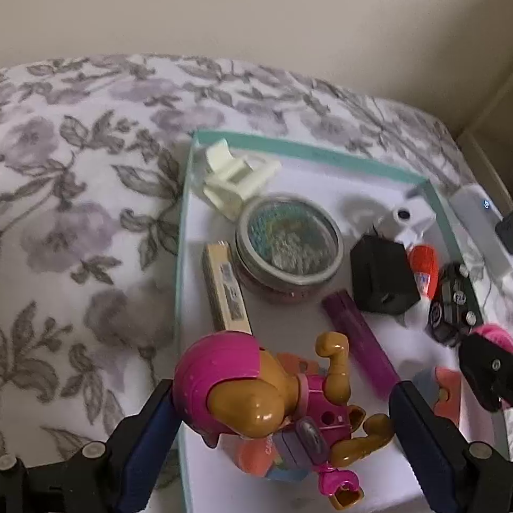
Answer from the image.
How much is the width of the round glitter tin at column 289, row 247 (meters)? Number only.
0.069
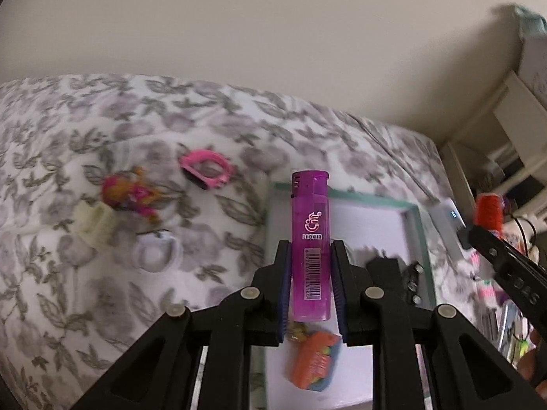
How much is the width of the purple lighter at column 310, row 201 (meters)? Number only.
0.018
